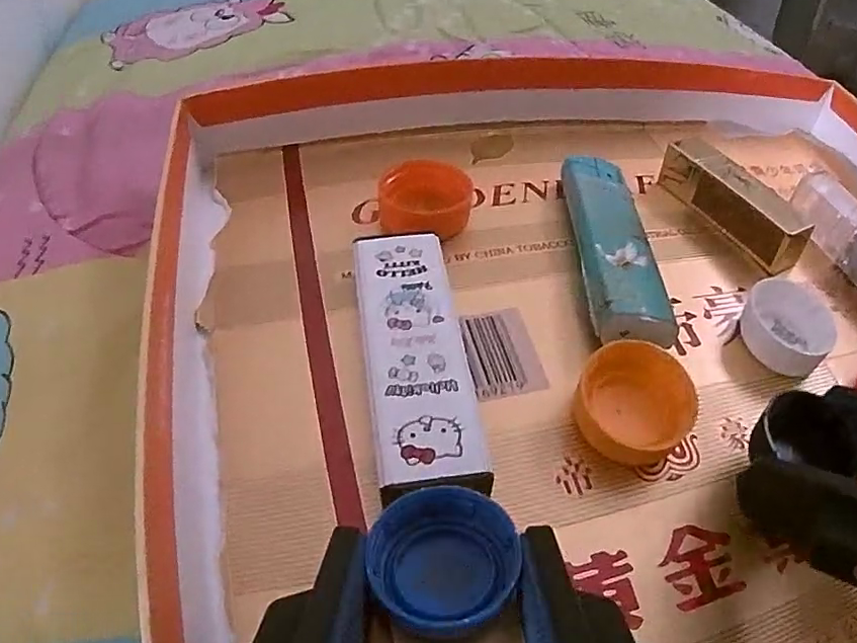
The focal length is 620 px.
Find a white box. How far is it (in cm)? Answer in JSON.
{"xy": [419, 367], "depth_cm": 14.5}
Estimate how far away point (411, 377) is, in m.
0.14
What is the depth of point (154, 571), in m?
0.10
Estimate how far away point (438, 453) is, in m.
0.13
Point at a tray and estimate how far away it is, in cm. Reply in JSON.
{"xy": [163, 326], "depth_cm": 13.4}
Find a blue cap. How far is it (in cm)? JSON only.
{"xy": [441, 564], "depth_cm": 12.3}
